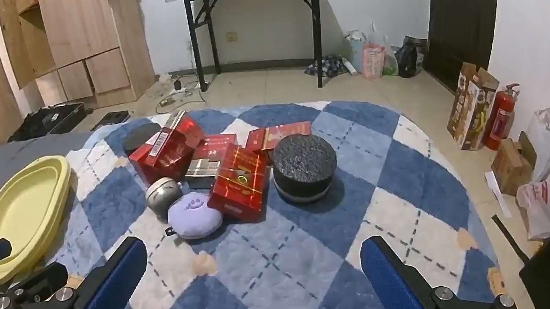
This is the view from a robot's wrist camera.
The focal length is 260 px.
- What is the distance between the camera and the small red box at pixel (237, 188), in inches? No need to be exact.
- The small red box at pixel (237, 188) sits about 12 inches away.
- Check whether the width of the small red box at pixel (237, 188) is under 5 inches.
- Yes
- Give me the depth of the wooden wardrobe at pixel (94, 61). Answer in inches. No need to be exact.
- It's about 65 inches away.
